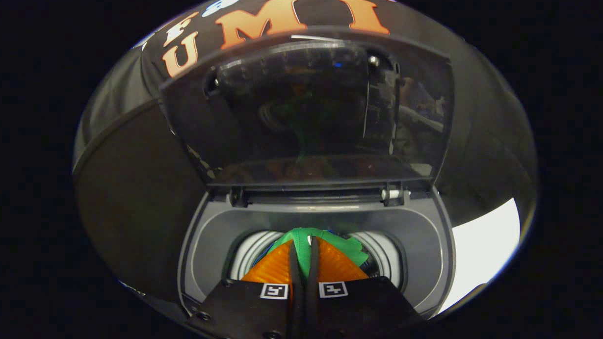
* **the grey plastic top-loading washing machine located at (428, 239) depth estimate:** 14 centimetres.
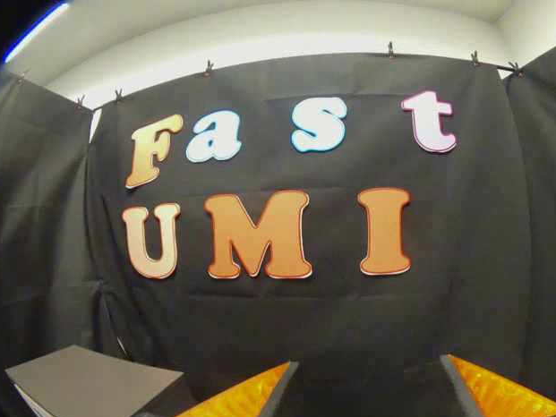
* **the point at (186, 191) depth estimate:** 109 centimetres.
